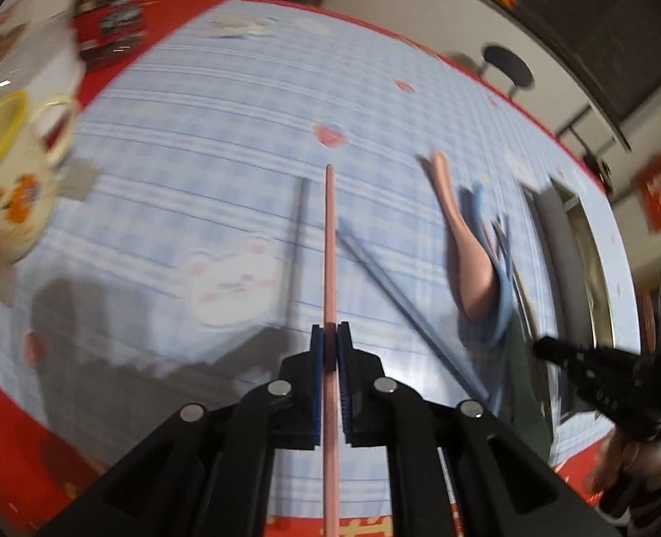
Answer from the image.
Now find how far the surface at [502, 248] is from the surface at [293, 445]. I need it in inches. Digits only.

9.7

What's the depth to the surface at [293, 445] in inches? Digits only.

2.4

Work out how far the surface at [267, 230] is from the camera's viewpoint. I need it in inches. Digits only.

6.6

